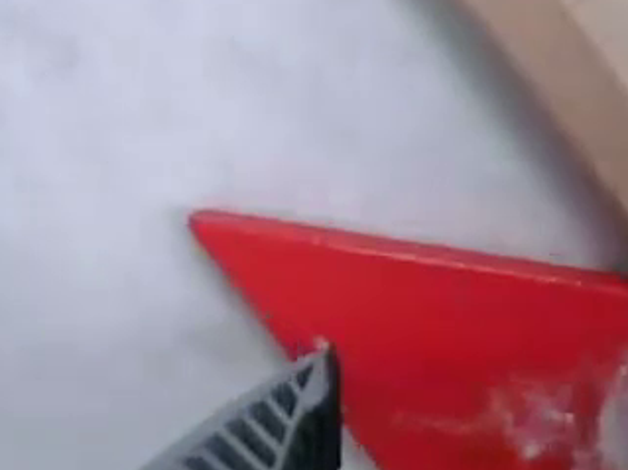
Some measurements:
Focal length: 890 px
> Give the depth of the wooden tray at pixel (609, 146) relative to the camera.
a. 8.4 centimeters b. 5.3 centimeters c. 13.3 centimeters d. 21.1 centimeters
c.
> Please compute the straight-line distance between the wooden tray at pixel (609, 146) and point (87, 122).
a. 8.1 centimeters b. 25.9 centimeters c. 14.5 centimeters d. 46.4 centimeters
a.
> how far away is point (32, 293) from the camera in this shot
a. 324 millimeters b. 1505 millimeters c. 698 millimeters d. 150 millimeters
d.
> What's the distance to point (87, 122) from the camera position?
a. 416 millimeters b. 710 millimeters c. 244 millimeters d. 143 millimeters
d.
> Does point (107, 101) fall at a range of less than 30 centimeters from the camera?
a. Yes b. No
a.
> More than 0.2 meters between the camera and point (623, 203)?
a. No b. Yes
a.
